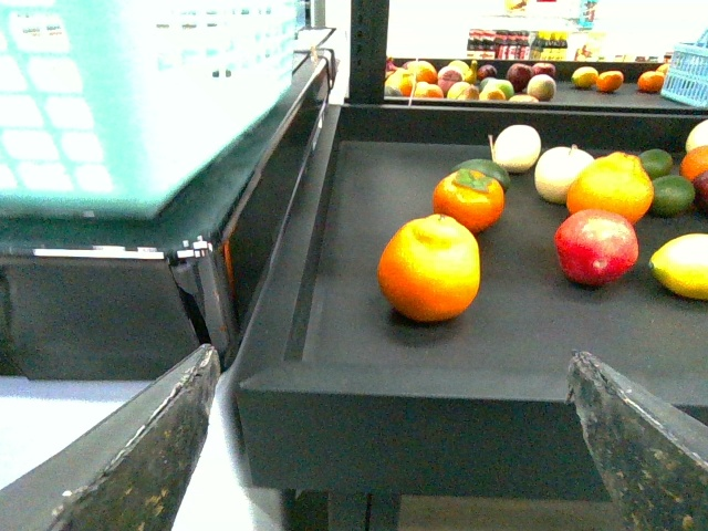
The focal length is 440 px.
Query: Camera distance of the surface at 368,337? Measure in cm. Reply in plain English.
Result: That's 36.5 cm.
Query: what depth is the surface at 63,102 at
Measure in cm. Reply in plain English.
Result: Its depth is about 17.6 cm.
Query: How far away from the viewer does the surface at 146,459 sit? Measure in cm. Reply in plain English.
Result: Around 7.2 cm.
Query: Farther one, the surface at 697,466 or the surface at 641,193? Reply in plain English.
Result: I think the surface at 641,193.
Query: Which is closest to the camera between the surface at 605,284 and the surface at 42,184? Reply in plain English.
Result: Going with the surface at 42,184.
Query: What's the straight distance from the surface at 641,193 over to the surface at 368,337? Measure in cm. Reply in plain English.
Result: Somewhere around 39.5 cm.
